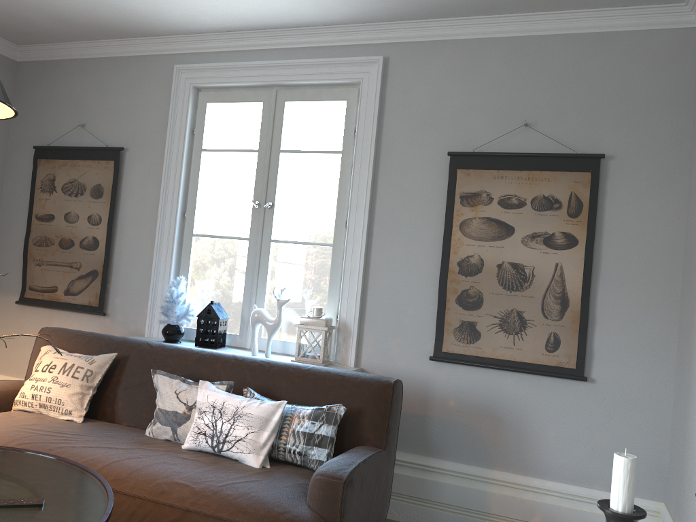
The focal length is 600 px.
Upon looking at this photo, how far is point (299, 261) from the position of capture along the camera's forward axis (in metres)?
3.64

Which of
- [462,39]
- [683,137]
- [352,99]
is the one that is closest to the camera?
[683,137]

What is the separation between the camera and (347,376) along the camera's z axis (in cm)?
283

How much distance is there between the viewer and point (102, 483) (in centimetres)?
205

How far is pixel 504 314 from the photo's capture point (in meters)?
3.12

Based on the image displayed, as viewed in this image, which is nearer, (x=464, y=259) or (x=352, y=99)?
(x=464, y=259)

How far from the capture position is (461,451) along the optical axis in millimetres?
3183

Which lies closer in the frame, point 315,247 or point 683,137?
point 683,137

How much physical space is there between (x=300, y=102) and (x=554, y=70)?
1482 mm

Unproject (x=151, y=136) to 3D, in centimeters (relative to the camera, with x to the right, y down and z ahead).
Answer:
(-131, -80, 402)

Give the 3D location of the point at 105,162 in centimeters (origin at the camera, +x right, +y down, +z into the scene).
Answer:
(-165, -64, 408)

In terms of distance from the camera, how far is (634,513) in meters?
0.78

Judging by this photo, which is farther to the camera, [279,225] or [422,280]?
[279,225]

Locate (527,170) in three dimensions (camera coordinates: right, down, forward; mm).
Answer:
(933, -447, 3126)

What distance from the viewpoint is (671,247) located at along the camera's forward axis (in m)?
2.92

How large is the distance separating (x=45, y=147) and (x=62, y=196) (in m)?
0.39

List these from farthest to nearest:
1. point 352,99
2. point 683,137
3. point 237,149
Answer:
1. point 237,149
2. point 352,99
3. point 683,137

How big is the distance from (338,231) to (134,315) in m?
1.51

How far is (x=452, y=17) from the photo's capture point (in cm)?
328

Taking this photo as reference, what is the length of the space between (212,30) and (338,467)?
9.17 ft

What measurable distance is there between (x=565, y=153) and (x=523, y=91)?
16.4 inches

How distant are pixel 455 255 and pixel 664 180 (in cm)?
108

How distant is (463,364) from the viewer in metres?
3.17
